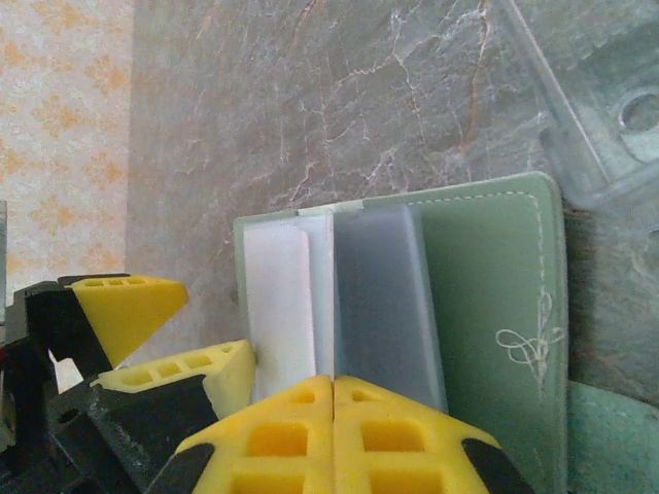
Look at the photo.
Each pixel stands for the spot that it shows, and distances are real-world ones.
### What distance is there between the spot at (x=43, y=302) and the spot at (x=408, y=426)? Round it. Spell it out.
twenty-two centimetres

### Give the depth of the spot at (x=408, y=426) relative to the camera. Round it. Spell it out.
seven centimetres

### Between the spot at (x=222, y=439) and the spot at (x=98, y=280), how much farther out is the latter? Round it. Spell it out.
seventeen centimetres

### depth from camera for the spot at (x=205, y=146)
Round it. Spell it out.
twenty-eight centimetres

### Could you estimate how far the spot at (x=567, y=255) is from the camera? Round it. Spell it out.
eight centimetres

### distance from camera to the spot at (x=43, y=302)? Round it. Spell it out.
twenty-one centimetres

